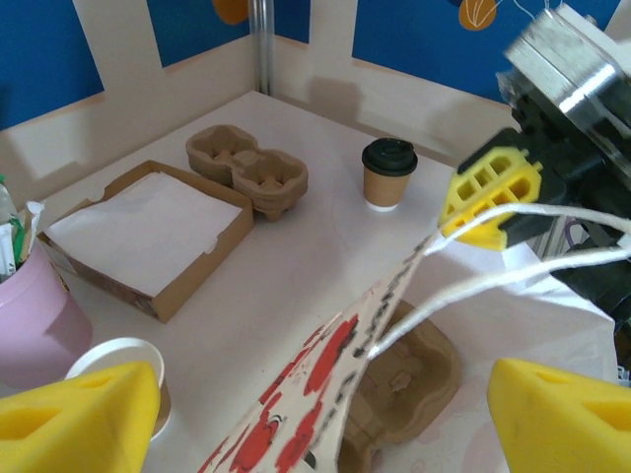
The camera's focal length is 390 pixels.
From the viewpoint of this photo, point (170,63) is 0.750 m away.
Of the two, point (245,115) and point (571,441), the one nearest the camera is point (571,441).
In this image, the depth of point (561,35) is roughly 0.153 m.
